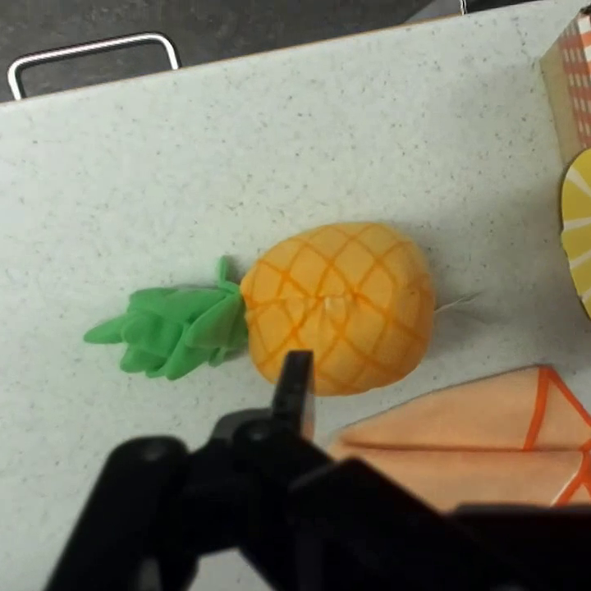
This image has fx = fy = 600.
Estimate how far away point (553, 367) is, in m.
0.38
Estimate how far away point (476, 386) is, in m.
0.37
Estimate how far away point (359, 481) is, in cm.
9.4
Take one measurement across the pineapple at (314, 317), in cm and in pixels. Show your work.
Physical size ≈ 16.3 cm
Edges: (129, 372), (430, 283)
Size in pixels = √((430 − 129)² + (372 − 283)²) = 314 px
